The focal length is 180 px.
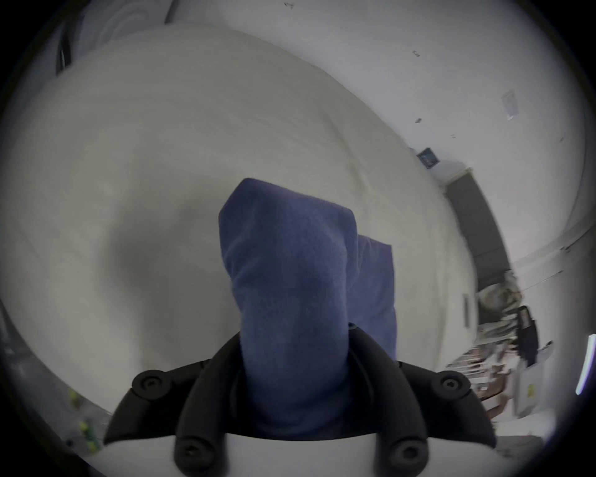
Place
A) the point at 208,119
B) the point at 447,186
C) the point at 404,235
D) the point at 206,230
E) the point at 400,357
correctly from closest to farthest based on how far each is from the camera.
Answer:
the point at 206,230
the point at 208,119
the point at 400,357
the point at 404,235
the point at 447,186

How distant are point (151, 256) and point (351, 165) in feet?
1.05

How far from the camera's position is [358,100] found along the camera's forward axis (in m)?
0.66

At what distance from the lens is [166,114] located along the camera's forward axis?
13.8 centimetres

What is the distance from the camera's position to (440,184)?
3.546ft

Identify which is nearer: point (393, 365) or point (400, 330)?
point (393, 365)

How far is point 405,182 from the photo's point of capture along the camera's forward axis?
0.47 metres

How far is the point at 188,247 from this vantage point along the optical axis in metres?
0.13

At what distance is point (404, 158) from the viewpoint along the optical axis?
0.62 metres

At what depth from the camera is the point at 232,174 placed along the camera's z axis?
0.17 meters

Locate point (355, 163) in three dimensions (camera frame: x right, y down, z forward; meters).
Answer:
(0.110, -0.146, 0.310)

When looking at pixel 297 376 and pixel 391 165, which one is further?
pixel 391 165

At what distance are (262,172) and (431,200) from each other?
0.75 m

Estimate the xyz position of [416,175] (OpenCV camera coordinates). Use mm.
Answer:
(507, -272, 621)

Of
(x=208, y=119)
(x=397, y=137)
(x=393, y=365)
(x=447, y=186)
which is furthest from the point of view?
(x=447, y=186)

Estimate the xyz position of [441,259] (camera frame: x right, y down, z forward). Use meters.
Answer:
(0.472, 0.066, 0.456)

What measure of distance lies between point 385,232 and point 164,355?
1.106 ft

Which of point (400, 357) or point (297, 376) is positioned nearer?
point (297, 376)

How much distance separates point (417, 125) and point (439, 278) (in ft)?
3.25

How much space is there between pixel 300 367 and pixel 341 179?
0.26 metres

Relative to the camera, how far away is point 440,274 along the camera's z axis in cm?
41.2

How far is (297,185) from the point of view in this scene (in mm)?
209

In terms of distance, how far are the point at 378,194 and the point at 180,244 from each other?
334 millimetres
